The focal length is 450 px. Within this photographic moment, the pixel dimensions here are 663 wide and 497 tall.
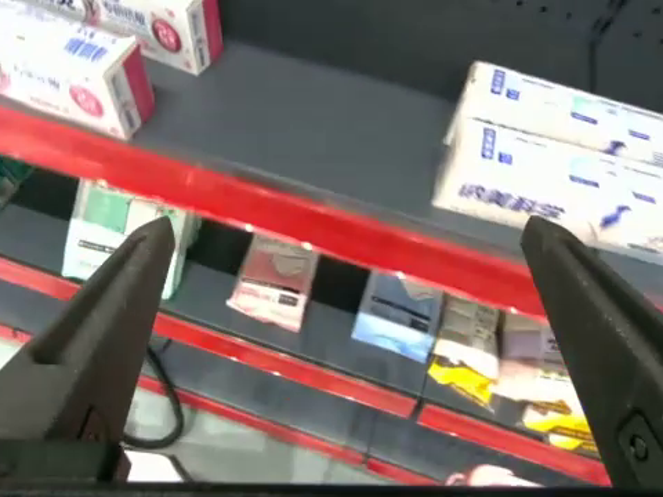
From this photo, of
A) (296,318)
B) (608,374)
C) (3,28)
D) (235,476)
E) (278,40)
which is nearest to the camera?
(608,374)

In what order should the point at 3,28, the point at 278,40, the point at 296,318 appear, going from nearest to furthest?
the point at 3,28 < the point at 278,40 < the point at 296,318

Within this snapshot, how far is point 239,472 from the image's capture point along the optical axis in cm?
103.5

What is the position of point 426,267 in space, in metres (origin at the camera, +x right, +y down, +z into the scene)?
(0.067, 0.014, 0.333)

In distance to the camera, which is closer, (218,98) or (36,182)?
(218,98)

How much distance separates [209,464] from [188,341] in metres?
0.473

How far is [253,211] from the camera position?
0.343 metres

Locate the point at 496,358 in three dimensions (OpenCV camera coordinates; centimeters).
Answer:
(24.1, 16.2, 68.5)

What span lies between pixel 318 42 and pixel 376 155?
14.9 centimetres

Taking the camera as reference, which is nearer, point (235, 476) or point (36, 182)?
point (36, 182)

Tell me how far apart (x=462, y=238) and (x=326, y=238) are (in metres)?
0.096

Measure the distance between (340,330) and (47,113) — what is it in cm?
49.7

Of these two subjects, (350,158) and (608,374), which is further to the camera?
(350,158)

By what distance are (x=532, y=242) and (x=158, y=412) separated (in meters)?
1.117

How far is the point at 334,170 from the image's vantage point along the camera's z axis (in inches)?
13.33

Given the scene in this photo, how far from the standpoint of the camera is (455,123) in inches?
13.63

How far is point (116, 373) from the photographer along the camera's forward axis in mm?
90

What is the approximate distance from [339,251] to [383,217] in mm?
44

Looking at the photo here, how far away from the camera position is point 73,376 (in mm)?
75

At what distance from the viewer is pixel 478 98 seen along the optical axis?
0.320 m

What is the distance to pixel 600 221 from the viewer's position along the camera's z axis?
0.300m

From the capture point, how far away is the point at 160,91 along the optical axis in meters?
0.360

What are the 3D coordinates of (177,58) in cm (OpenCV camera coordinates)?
(-12.7, -15.6, 36.8)
